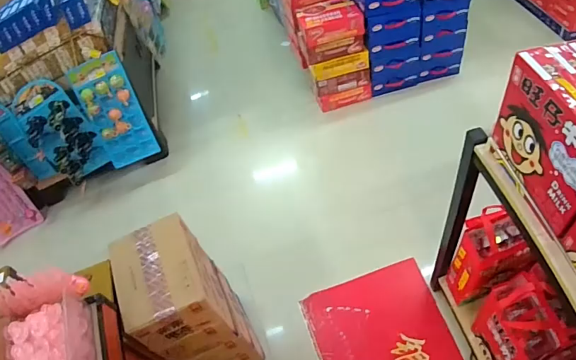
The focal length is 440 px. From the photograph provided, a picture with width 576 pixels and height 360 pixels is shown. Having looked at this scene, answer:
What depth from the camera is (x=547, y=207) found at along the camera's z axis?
73.9 cm

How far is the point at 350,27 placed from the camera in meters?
1.865

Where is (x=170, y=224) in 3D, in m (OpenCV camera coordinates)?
(-0.338, 0.122, 1.216)

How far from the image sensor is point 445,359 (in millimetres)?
1381

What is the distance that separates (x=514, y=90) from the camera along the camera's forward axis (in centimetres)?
73.9

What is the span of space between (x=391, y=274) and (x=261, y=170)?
0.742 meters

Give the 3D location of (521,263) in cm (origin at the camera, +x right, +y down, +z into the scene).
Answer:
(69.0, 23.8, 114.3)

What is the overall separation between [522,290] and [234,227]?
3.998 feet

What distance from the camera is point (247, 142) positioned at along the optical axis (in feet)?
6.876

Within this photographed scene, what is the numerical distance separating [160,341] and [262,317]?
0.606 metres

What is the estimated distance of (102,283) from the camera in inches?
43.57

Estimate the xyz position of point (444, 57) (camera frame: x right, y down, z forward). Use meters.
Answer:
(0.797, -0.659, 2.113)

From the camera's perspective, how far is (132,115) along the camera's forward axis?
6.190 ft

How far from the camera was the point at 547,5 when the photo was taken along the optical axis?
2.410 metres

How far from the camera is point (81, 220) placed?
78.38 inches

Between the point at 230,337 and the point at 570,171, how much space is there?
1.000m
